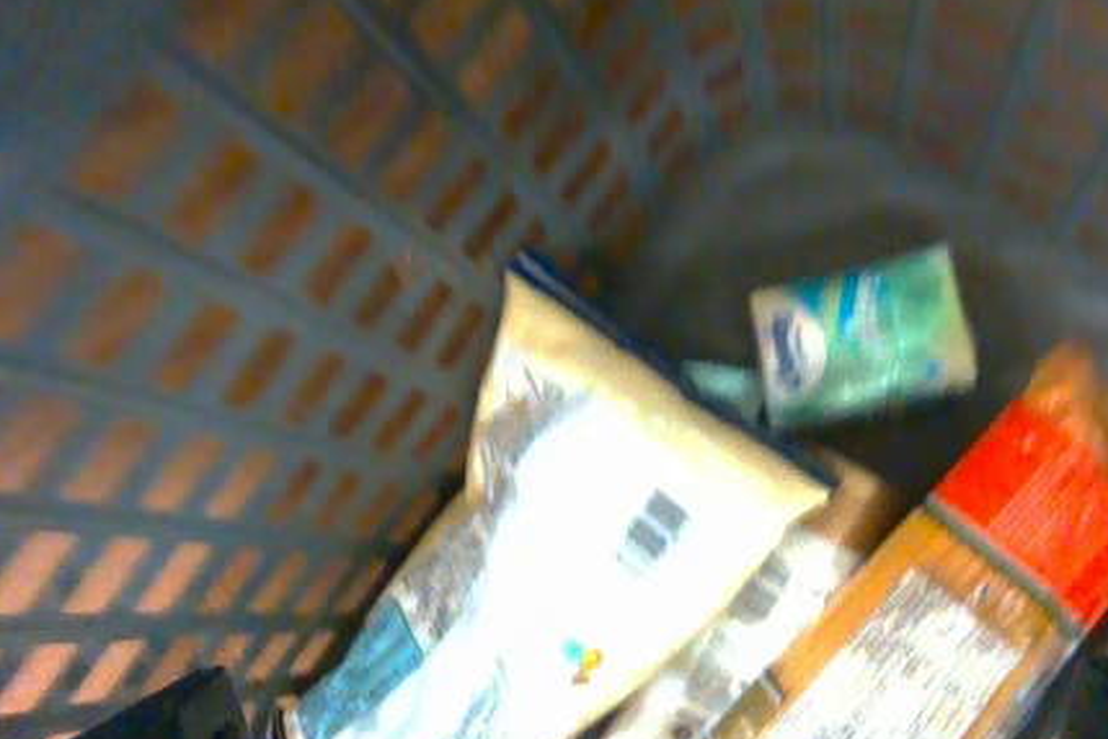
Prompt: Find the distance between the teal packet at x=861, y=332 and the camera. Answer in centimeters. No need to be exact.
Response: 30 centimeters

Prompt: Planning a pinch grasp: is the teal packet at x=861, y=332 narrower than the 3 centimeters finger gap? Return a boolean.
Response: false

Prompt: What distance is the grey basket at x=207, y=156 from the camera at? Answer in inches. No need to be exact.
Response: 7 inches

